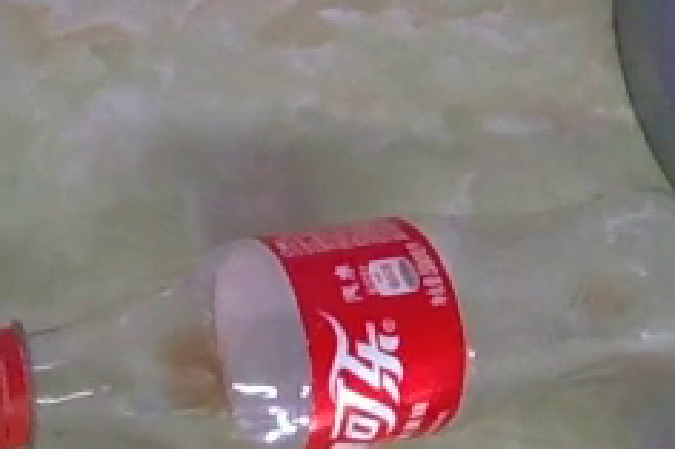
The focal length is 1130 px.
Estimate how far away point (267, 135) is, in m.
0.364
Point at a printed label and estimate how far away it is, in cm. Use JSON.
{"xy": [373, 287], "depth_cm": 29.0}
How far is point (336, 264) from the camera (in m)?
0.292
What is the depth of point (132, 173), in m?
0.343
